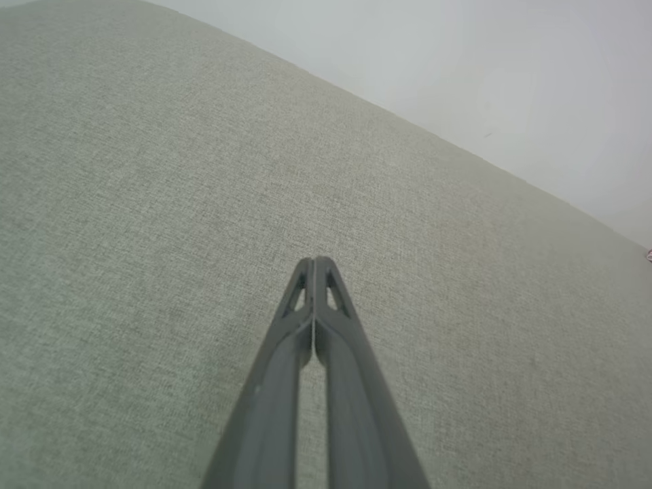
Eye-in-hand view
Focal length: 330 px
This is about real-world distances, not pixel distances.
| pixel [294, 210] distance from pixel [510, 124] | 562 mm. |
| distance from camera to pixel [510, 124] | 602 mm. |
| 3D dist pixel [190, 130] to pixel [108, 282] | 125 mm. |
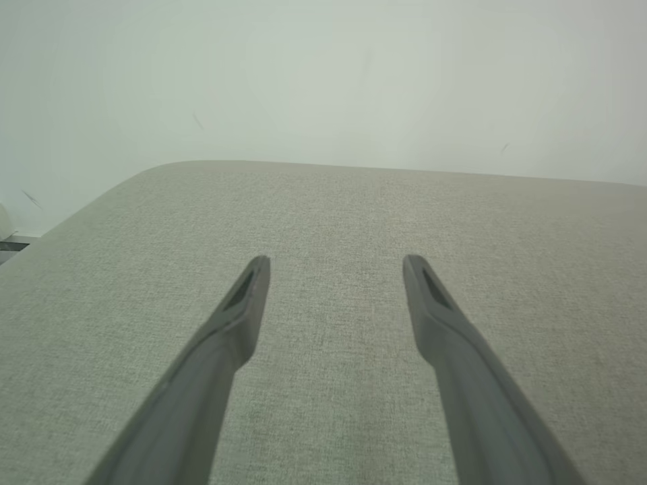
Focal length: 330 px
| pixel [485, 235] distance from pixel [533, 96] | 425 mm. |
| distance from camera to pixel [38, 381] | 196 mm. |
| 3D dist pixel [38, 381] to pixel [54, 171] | 725 mm. |
